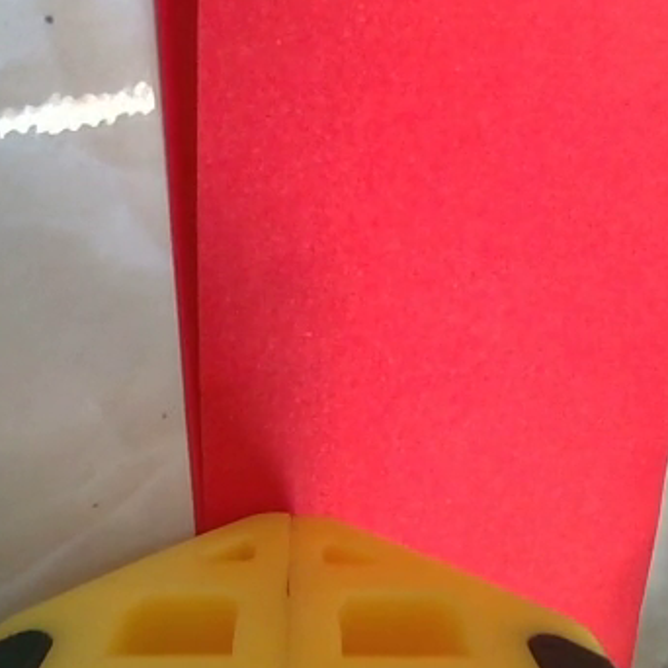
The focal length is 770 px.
**Which way, up or down in its own camera frame, should the end effector shift to point directly at the red sheet near (461, 127)? Answer in JSON.**
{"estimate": "up"}

**Would lining up on the red sheet near (461, 127) mean heading right? Answer in JSON.**
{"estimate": true}

